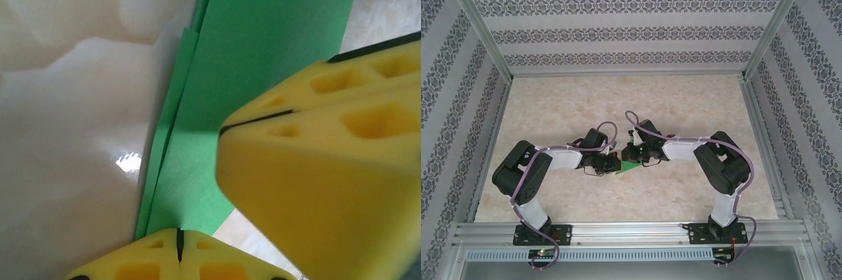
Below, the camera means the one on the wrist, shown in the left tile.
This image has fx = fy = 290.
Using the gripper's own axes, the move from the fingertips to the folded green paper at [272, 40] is 0.031 m to the right, 0.059 m up and 0.035 m forward.
